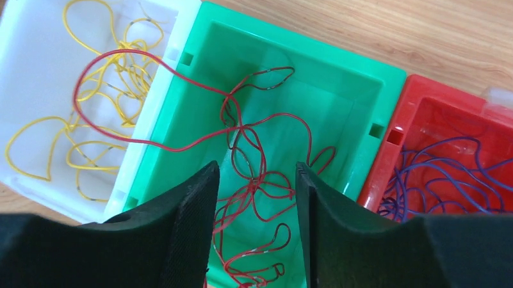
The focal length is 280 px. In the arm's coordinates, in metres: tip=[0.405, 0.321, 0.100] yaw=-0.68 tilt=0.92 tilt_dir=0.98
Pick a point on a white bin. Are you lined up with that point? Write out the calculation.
White bin: pixel (44, 60)
Spot straight below the gripper: (273, 161)
Error right in the picture: about -0.159 m
Error up in the picture: about 0.074 m
Picture right, in the arm's axes = (cos(yaw), sin(yaw)) = (cos(-0.68), sin(-0.68)) = (0.778, -0.629)
Picture up, in the arm's axes = (-sin(yaw), cos(yaw)) = (0.629, 0.778)
Move = error right * picture right + error up * picture up = -0.159 * (0.778, -0.629) + 0.074 * (0.629, 0.778) = (-0.077, 0.158) m
New position = tip + move = (0.405, 0.321) + (-0.077, 0.158) = (0.328, 0.479) m
Length of the move = sqrt((-0.077)^2 + 0.158^2) = 0.176 m
Lined up (within 0.02 m)? 0.176 >= 0.02, so no
